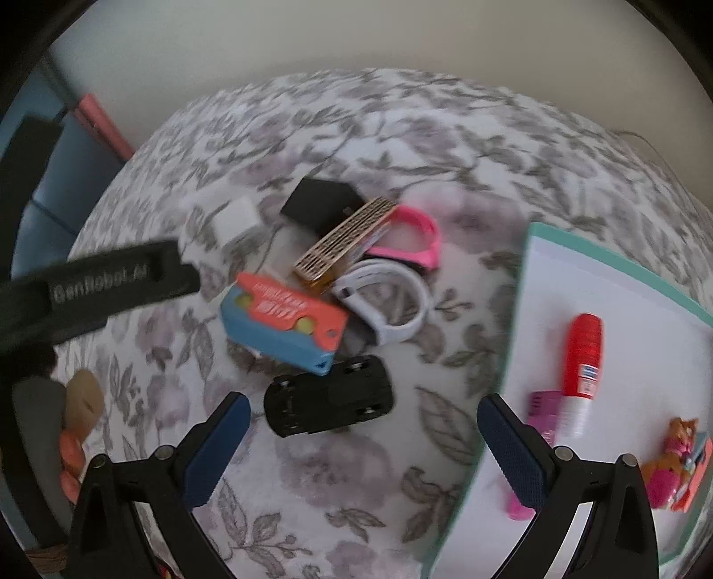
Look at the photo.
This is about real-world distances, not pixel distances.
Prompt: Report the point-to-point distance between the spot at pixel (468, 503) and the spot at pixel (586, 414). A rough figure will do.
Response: 9 centimeters

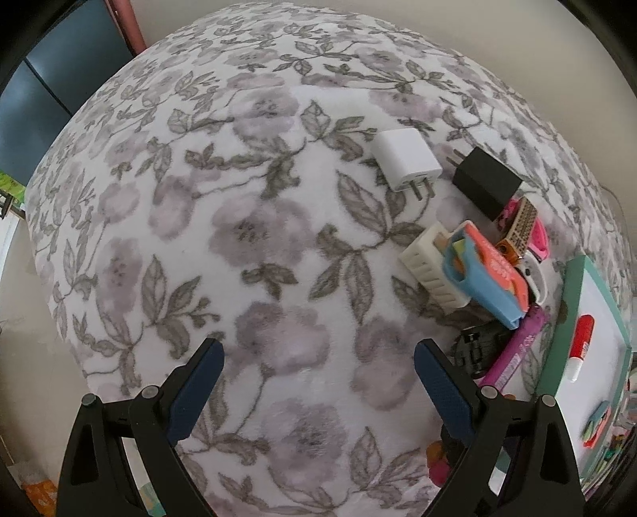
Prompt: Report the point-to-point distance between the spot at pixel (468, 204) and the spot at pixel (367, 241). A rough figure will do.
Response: 10 centimeters

